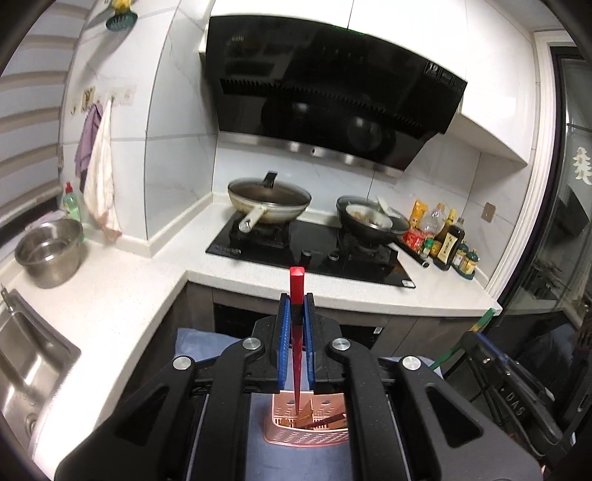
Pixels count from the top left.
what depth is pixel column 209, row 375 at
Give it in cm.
6.4 cm
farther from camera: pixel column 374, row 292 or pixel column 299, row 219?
pixel column 299, row 219
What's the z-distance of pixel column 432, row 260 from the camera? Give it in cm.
102.1 cm
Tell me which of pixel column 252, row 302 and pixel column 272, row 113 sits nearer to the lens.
pixel column 252, row 302
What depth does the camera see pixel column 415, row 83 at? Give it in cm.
54.0 cm
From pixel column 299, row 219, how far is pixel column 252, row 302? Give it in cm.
55.8 cm
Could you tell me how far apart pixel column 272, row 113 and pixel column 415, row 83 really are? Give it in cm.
56.3 cm
